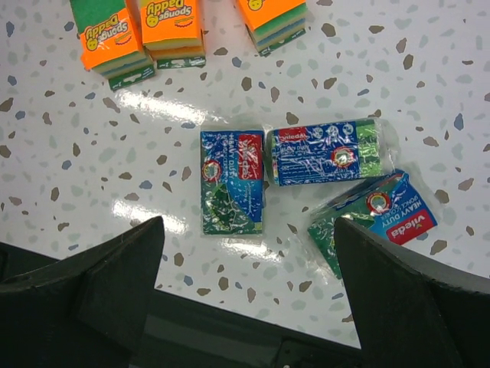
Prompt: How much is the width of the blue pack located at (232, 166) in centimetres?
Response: 7.0

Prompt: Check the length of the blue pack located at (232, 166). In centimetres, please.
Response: 11.9

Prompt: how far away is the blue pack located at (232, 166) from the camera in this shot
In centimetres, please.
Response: 34.4

